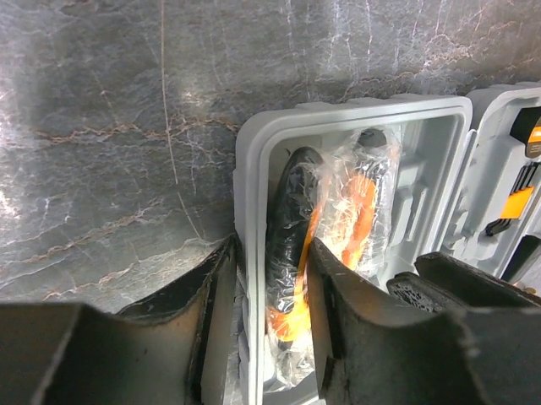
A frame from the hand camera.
| camera-nearest of the surface at 523,204 and the surface at 313,98 | The surface at 313,98 |
| depth of the surface at 217,112 | 12 cm |
| range delta the surface at 177,245 minus the surface at 262,189 | 2 cm |
| distance to the surface at 276,311 minus distance to the surface at 160,34 | 5 cm |
| distance from the surface at 276,311 to the surface at 313,98 | 10 cm |
